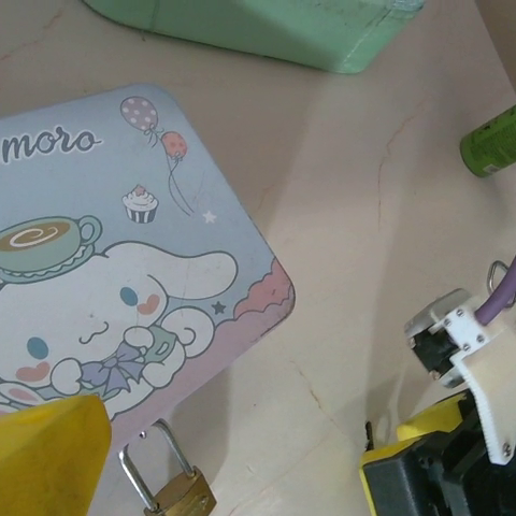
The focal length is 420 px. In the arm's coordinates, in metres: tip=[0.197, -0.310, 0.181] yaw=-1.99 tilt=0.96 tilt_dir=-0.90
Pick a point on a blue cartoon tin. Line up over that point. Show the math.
Blue cartoon tin: pixel (98, 270)
Going straight down, the gripper lands at: (150, 417)
Gap right in the picture ≈ -0.042 m
Gap up in the picture ≈ 0.053 m
Picture right, in the arm's axes = (cos(yaw), sin(yaw)) = (cos(-1.99), sin(-1.99)) = (-0.407, -0.913)
Picture up, in the arm's axes = (-sin(yaw), cos(yaw)) = (0.913, -0.407)
Move = gap right × picture right + gap up × picture up = -0.042 × (-0.407, -0.913) + 0.053 × (0.913, -0.407) = (0.065, 0.017) m
Goal = tip + move = (0.197, -0.310) + (0.065, 0.017) = (0.262, -0.293) m
Length of the move = √(0.065² + 0.017²) = 0.067 m
Already lined up (within 0.02 m)? 0.067 ≥ 0.02, so no
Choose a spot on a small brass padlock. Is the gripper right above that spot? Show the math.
Small brass padlock: pixel (177, 489)
Going straight down, the gripper lands at: (150, 417)
Gap right in the picture ≈ 0.013 m
Gap up in the picture ≈ -0.034 m
Picture right, in the arm's axes = (cos(yaw), sin(yaw)) = (cos(-1.99), sin(-1.99)) = (-0.407, -0.913)
Picture up, in the arm's axes = (-sin(yaw), cos(yaw)) = (0.913, -0.407)
Move = gap right × picture right + gap up × picture up = 0.013 × (-0.407, -0.913) + (-0.034) × (0.913, -0.407) = (-0.036, 0.002) m
Goal = tip + move = (0.197, -0.310) + (-0.036, 0.002) = (0.161, -0.308) m
Length of the move = √((-0.036)² + 0.002²) = 0.036 m
Lined up (within 0.02 m)? 0.036 ≥ 0.02, so no
